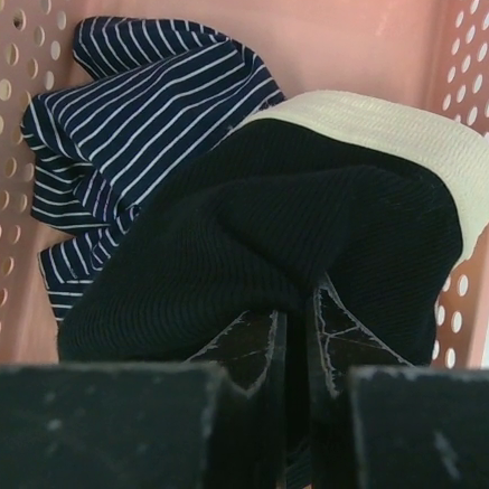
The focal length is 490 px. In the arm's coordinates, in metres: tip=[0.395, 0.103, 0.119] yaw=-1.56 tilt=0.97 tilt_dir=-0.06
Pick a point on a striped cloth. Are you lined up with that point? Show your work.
Striped cloth: at (115, 130)
Where the gripper would land if lowered straight down: (279, 268)
Gap right in the image ~ -0.070 m
Gap up in the image ~ 0.058 m
Image right, in the arm's axes = (cos(yaw), sin(yaw)) = (cos(-1.56), sin(-1.56)) = (0.011, -1.000)
Image up, in the arm's axes = (-sin(yaw), cos(yaw)) = (1.000, 0.011)
Move = gap right * image right + gap up * image up = -0.070 * (0.011, -1.000) + 0.058 * (1.000, 0.011) = (0.057, 0.071) m
Target = tip + move = (0.395, 0.103) + (0.057, 0.071) = (0.452, 0.174) m
Distance to move = sqrt(0.057**2 + 0.071**2) = 0.091 m
Lined up (within 0.02 m)? 0.091 >= 0.02, so no
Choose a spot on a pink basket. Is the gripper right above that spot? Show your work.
Pink basket: at (398, 27)
Where the gripper would land if lowered straight down: (279, 268)
Gap right in the image ~ 0.065 m
Gap up in the image ~ 0.132 m
Image right, in the arm's axes = (cos(yaw), sin(yaw)) = (cos(-1.56), sin(-1.56)) = (0.011, -1.000)
Image up, in the arm's axes = (-sin(yaw), cos(yaw)) = (1.000, 0.011)
Move = gap right * image right + gap up * image up = 0.065 * (0.011, -1.000) + 0.132 * (1.000, 0.011) = (0.133, -0.064) m
Target = tip + move = (0.395, 0.103) + (0.133, -0.064) = (0.528, 0.039) m
Distance to move = sqrt(0.133**2 + (-0.064)**2) = 0.148 m
Lined up (within 0.02 m)? 0.148 >= 0.02, so no
